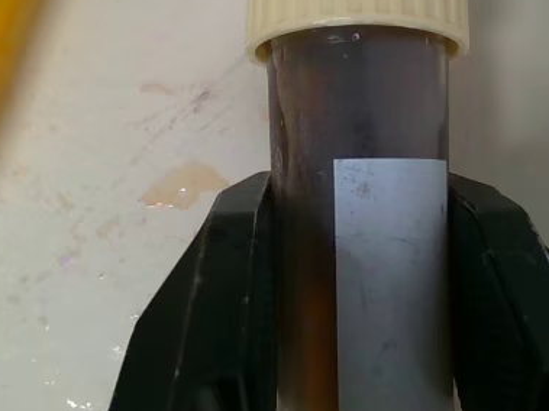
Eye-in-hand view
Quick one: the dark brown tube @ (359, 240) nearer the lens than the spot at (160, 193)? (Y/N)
Y.
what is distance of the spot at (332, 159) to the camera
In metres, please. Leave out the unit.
0.077
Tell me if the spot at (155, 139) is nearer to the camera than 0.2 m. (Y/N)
Y.
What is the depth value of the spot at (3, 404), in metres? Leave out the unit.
0.122
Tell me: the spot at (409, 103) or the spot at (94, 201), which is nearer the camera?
spot at (409, 103)
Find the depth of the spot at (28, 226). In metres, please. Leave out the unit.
0.119
